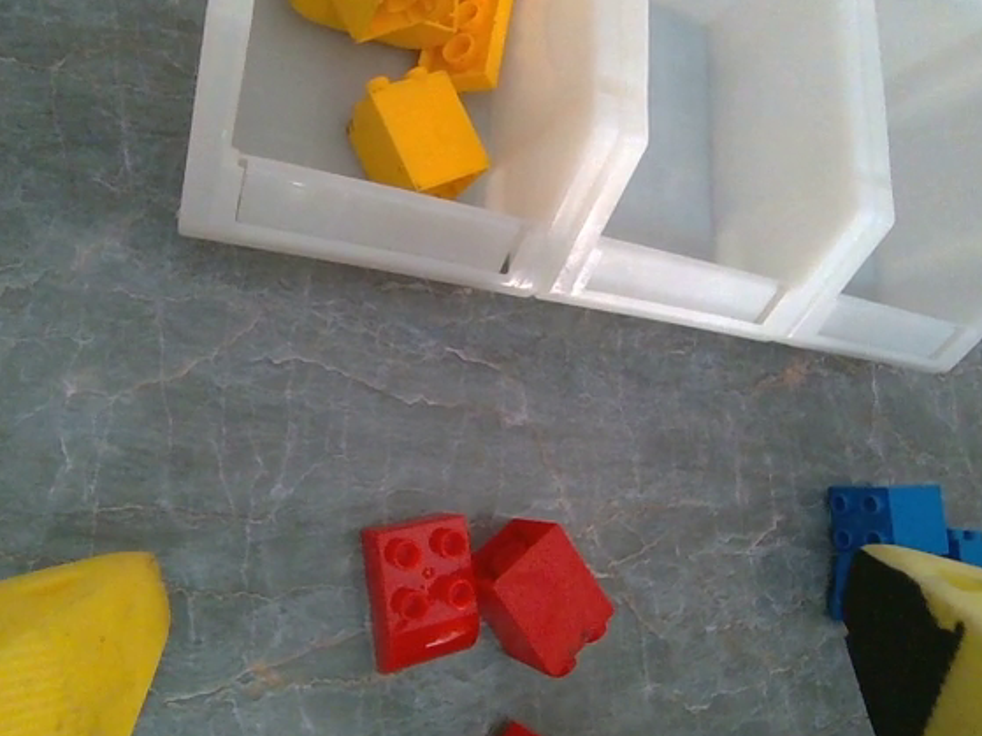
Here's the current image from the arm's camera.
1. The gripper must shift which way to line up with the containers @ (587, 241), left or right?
right
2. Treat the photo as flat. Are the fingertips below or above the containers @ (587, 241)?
below
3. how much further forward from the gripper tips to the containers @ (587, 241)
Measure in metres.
0.160
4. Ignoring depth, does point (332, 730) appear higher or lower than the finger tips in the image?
lower
